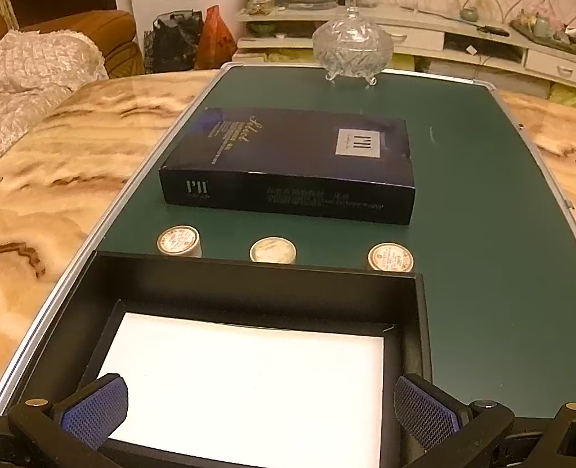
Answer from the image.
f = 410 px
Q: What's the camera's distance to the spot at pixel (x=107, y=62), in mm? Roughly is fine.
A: 1394 mm.
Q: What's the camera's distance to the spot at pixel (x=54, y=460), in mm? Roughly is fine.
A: 57 mm.
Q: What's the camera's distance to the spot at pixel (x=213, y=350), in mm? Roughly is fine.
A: 314 mm.
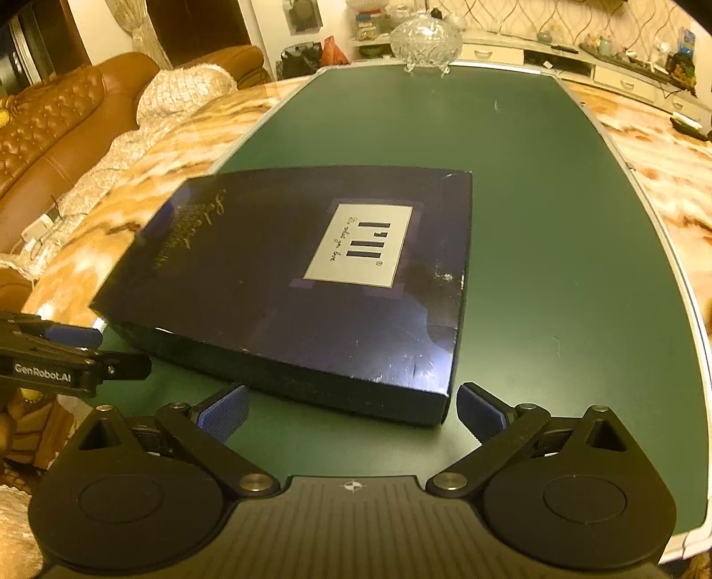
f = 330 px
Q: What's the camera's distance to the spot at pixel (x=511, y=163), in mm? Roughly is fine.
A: 309 mm.
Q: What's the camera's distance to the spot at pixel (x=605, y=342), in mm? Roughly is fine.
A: 179 mm.
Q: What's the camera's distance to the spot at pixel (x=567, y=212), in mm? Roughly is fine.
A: 254 mm.
